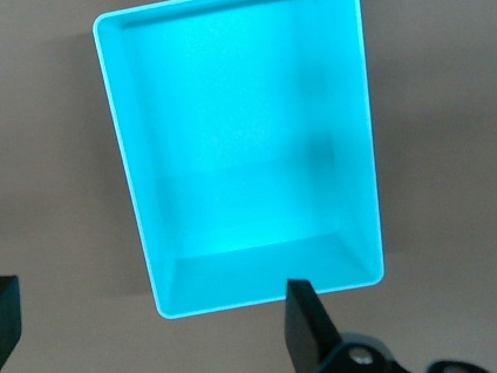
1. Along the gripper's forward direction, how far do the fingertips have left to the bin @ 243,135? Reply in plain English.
The bin @ 243,135 lies ahead of the gripper tips, along the gripper axis, by 31.6 centimeters.
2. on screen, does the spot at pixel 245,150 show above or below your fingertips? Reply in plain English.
In the 2D image, the spot at pixel 245,150 is above the fingertips.
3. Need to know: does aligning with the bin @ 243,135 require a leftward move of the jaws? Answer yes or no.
No
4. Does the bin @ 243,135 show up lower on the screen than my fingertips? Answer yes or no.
No.
